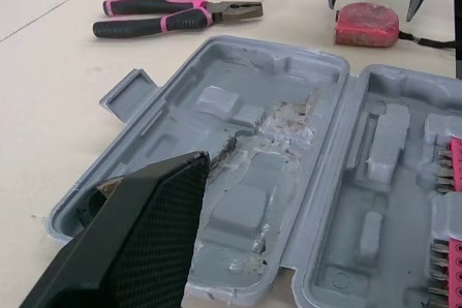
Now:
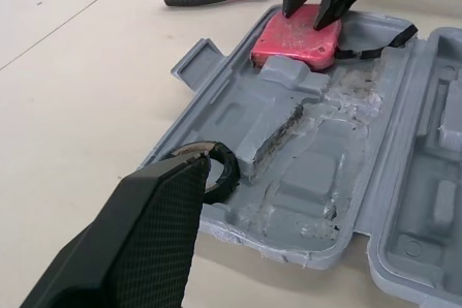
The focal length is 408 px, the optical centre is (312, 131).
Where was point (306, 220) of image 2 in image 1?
[235, 255]
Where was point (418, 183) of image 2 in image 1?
[346, 214]
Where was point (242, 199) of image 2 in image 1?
hidden
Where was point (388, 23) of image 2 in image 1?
[322, 58]
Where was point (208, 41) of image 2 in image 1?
[141, 72]
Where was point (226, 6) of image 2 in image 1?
[158, 39]
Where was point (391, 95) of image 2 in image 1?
[322, 128]
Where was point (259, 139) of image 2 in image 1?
hidden
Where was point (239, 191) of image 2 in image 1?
hidden
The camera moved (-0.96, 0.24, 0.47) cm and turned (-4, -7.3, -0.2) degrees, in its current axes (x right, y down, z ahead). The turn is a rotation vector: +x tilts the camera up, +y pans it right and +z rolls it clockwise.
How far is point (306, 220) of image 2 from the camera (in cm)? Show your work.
In image 1: (235, 255)
Lens distortion: small
Without the rotation = (235, 255) rotated by (4, 7.3, 0.2) degrees = (288, 223)
Parallax in x = 288 - 306 = -18 px
Pixels from centre = 288 - 312 = -24 px
Depth = (focal length · move right - pixels from centre · move ahead) / parallax = (408 · (-0.96) - (-24) · 0.47) / (-18) = (-391.68 - (-11.28)) / (-18) = -380.4 / (-18) = 21.1 cm
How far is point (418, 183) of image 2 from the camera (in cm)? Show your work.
In image 1: (346, 214)
Lens distortion: small
Without the rotation = (346, 214) rotated by (4, 7.3, 0.2) degrees = (398, 186)
Parallax in x = 398 - 418 = -20 px
Pixels from centre = 398 - 312 = 86 px
Depth = (focal length · move right - pixels from centre · move ahead) / parallax = (408 · (-0.96) - 86 · 0.47) / (-20) = (-391.68 - 40.42) / (-20) = -432.1 / (-20) = 21.6 cm
